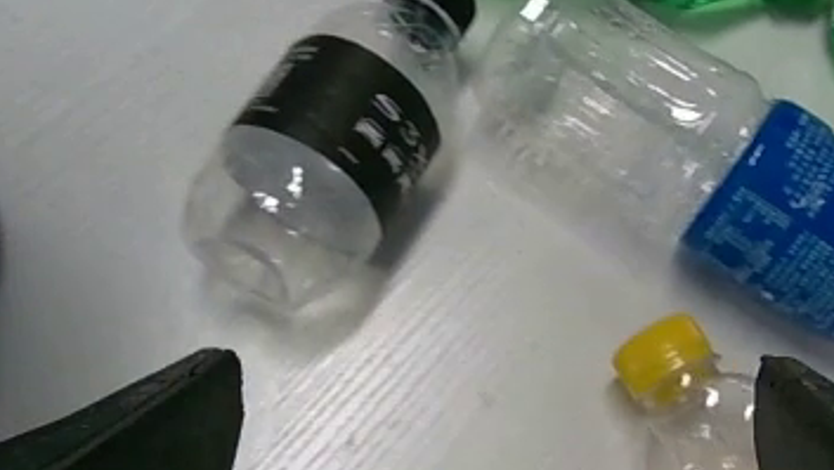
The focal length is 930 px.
If the blue-labelled bottle @ [629, 131] were pushed directly away from the centre of the photo, which way would it move in the image, left or right? right
Which side of the photo is the blue-labelled bottle @ [629, 131] not on, right or left? left
